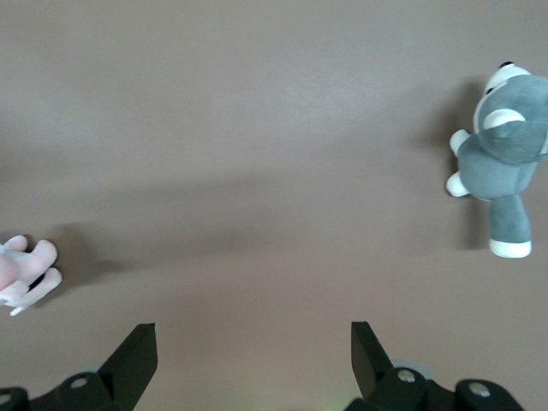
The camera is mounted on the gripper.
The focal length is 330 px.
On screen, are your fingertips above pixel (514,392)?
Yes.
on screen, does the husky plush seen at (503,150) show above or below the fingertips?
Above.
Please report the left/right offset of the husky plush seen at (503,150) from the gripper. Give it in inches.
Right by 12.4 inches.
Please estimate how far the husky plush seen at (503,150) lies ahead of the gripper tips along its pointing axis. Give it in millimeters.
About 281 millimeters.
